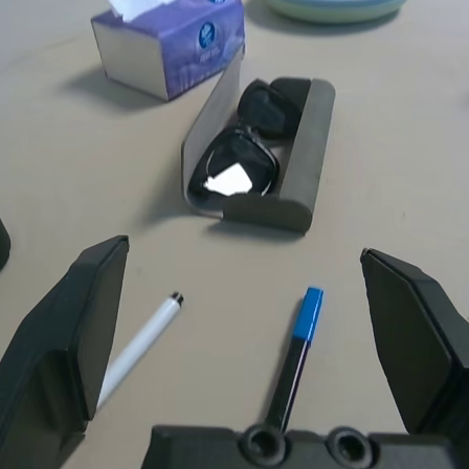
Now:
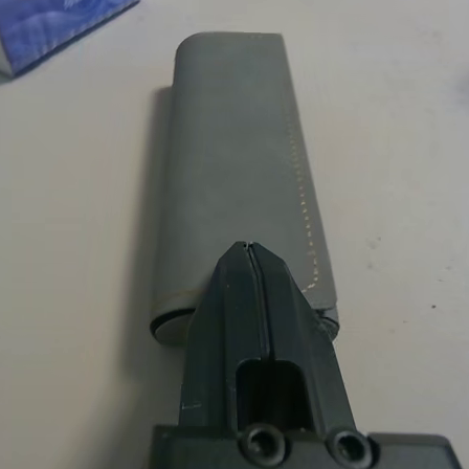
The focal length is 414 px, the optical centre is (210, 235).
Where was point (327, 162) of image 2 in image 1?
[353, 149]
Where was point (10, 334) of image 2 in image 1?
[171, 217]
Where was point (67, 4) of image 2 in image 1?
[201, 60]
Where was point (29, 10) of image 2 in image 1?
[182, 64]
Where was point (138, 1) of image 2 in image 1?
[242, 58]
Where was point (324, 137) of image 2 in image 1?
[354, 136]
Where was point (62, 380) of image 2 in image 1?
[196, 236]
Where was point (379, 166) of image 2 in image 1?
[388, 152]
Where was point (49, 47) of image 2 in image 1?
[189, 85]
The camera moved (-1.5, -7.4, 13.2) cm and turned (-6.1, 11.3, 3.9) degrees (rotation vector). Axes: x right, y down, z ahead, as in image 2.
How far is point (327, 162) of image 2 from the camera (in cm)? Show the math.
Same point in image 1: (353, 149)
Lens distortion: small
Corrected for the turn = (353, 149) rotated by (6.1, -11.3, -3.9) degrees = (262, 100)
Disparity in x = 262 − 327 = -65 px
Pixels from centre = 262 − 210 = 52 px
Depth = (focal length × move right − pixels from centre × move ahead) ÷ disparity = (414 × (-1.5) − 52 × 13.2) ÷ (-65) = (-621 − 686.4) ÷ (-65) = -1307.4 ÷ (-65) = 20.1 cm
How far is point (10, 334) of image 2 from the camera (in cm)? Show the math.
Same point in image 1: (171, 217)
Lens distortion: small
Corrected for the turn = (171, 217) rotated by (6.1, -11.3, -3.9) degrees = (82, 176)
Disparity in y = 176 − 334 = -158 px
Pixels from centre = 176 − 235 = -59 px
Depth = (focal length × move down − pixels from centre × move ahead) ÷ disparity = (414 × (-7.4) − (-59) × 13.2) ÷ (-158) = (-3063.6 − (-778.8)) ÷ (-158) = -2284.8 ÷ (-158) = 14.5 cm
